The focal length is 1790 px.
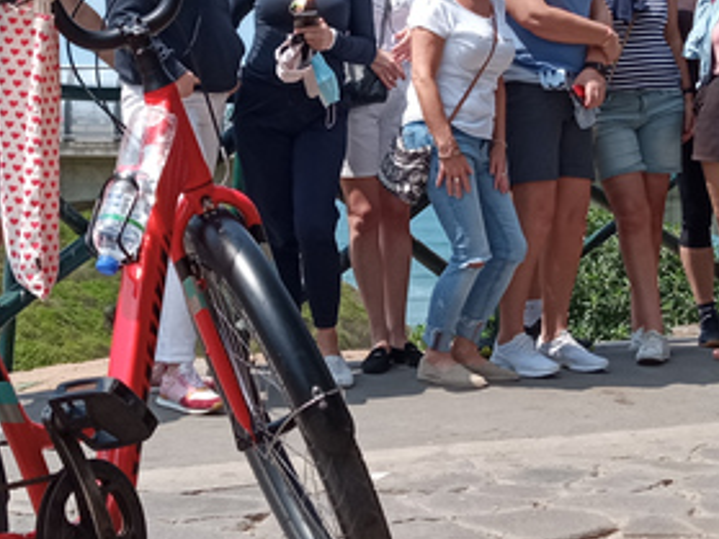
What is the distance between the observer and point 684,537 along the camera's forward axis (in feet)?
14.1

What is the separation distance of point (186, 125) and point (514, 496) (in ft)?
6.27

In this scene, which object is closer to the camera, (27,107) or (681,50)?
(27,107)

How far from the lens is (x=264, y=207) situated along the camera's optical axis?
6.93 m

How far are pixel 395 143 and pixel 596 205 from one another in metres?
5.37

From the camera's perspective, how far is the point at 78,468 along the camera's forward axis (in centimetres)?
282

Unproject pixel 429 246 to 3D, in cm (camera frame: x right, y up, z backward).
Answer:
(35, 12, -890)

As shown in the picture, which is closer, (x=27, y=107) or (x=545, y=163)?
(x=27, y=107)

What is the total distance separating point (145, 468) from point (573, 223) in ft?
8.83

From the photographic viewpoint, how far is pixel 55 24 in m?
3.07

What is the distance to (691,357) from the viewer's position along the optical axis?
8.00 m

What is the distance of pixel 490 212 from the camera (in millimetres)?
6996

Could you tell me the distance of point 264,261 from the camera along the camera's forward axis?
3.16 meters

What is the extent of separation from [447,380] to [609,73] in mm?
1485

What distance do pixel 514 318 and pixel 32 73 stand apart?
4.55 meters

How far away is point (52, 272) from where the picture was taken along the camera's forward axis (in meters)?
3.06

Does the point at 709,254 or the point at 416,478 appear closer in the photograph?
the point at 416,478

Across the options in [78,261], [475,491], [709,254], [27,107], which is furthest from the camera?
[709,254]

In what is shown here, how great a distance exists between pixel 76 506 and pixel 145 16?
898 mm

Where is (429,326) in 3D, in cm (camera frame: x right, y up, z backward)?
(27, -22, -703)

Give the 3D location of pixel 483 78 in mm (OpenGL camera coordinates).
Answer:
(478, 738, -6887)

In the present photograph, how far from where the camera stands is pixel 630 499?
4.74m

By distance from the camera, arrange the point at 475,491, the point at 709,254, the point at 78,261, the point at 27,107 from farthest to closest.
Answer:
1. the point at 709,254
2. the point at 78,261
3. the point at 475,491
4. the point at 27,107
